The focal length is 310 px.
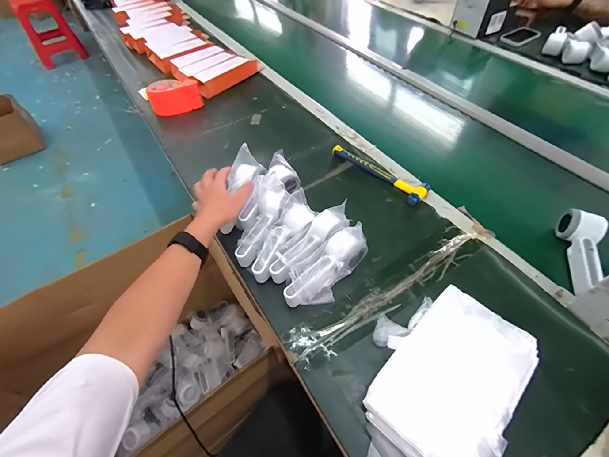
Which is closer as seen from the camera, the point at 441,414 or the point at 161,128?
the point at 441,414

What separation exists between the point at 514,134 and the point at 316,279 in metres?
0.700

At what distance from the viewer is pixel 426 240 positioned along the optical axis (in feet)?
1.985

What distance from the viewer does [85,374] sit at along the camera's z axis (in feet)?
1.051

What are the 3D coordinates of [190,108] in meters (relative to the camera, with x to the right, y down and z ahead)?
(-0.339, -0.359, 0.933)

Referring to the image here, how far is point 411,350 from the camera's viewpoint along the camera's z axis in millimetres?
443

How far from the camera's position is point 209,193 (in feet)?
1.839

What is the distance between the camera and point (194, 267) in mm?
472

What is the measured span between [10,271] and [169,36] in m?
1.519

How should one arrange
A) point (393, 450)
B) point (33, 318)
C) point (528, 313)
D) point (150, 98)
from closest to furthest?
point (393, 450) → point (528, 313) → point (33, 318) → point (150, 98)

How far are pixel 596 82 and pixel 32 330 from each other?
5.409ft

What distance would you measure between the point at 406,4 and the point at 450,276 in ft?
4.720

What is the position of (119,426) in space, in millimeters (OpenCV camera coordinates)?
(-189, 202, 320)

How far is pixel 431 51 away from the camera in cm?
185.0

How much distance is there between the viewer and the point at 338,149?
75.7cm

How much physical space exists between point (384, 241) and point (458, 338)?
219mm

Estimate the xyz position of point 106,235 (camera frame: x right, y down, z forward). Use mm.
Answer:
(-1172, 43, 1856)

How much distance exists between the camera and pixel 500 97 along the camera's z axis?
1.646m

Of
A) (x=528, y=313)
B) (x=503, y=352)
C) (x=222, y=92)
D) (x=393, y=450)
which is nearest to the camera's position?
(x=393, y=450)

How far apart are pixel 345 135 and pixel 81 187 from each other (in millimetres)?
1799

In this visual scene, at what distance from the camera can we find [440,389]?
0.418m

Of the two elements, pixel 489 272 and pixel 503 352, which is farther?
pixel 489 272

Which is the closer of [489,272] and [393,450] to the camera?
[393,450]
